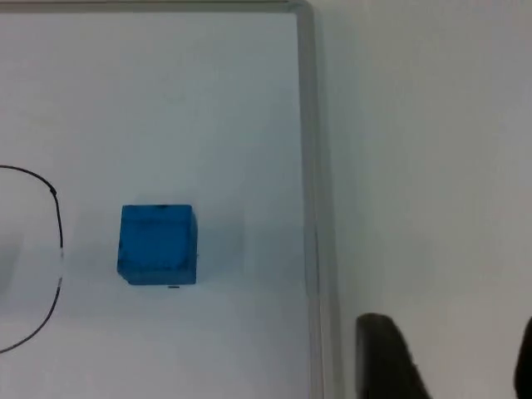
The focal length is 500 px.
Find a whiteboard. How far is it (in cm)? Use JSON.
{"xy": [130, 107], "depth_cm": 45.4}
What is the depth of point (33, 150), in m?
0.440
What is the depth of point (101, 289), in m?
0.393
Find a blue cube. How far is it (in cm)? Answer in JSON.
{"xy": [158, 248], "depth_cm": 35.1}
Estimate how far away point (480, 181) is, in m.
0.432
